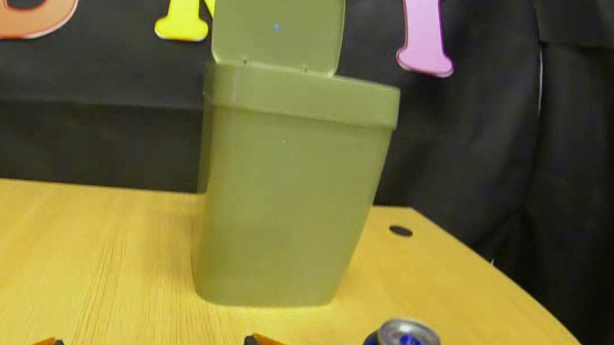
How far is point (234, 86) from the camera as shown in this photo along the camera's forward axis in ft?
0.968

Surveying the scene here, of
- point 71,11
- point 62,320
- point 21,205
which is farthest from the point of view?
point 71,11

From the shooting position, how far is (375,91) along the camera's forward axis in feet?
1.070

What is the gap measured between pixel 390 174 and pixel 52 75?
0.786 m

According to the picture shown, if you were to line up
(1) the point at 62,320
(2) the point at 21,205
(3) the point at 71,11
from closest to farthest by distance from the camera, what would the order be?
(1) the point at 62,320, (2) the point at 21,205, (3) the point at 71,11

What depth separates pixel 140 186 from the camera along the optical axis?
0.683 meters

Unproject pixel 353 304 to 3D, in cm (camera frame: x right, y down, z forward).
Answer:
(6.6, 17.1, 41.1)

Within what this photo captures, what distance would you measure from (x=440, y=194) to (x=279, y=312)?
68.4 centimetres

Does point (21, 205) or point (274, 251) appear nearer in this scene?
point (274, 251)

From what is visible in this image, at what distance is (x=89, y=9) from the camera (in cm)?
55.6

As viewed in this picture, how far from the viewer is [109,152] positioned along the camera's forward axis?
2.093 feet

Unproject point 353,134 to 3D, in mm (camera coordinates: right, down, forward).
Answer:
(44, -39, 334)

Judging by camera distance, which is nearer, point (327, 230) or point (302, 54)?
point (327, 230)

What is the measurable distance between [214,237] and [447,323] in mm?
321

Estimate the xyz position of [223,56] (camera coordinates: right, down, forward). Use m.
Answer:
(-0.097, -0.171, 0.444)

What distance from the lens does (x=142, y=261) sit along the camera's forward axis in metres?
0.391

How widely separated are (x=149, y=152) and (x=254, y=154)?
449 millimetres

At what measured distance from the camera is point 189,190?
0.733 meters

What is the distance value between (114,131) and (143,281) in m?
0.415

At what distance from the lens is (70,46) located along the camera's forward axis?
1.818 ft

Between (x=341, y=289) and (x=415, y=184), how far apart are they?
55.1 cm

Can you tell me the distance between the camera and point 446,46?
2.830 feet

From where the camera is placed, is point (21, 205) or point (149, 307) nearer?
point (149, 307)
